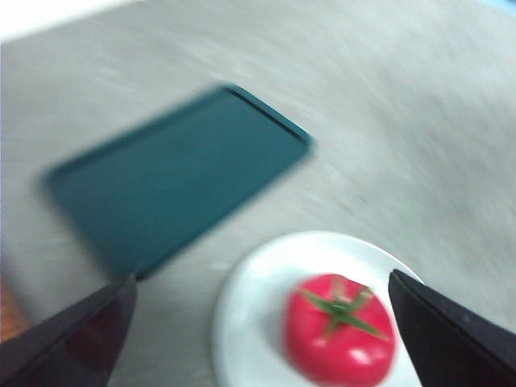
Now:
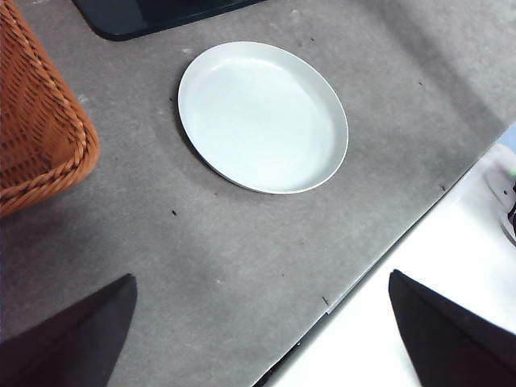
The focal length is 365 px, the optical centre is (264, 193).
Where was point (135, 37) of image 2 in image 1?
[159, 268]
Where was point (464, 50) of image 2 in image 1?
out of view
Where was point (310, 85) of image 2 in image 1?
[377, 268]
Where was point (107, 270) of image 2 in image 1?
out of view
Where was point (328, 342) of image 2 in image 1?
out of view
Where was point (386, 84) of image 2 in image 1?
[472, 229]
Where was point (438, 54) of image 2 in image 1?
out of view
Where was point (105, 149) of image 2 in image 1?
out of view
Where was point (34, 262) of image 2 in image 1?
out of view
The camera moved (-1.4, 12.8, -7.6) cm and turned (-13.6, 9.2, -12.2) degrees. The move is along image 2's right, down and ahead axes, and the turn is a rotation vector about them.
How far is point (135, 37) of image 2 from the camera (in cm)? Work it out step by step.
Same point in image 1: (159, 268)
Lens distortion: small
Corrected for the turn = (159, 268) rotated by (13.6, -9.2, 12.2) degrees = (89, 151)
Shift in y = 151 - 37 = 114 px
Pixels from centre = 151 - 193 = -42 px
Depth = (focal length × move down - pixels from centre × move ahead) / shift = (365 × 12.8 - (-42) × (-7.6)) / 114 = (4672 - 319.2) / 114 = 4352.8 / 114 = 38.2 cm
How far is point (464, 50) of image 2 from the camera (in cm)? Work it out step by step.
Same point in image 1: out of view, so can't triangulate
Estimated depth ≈ 59.3 cm
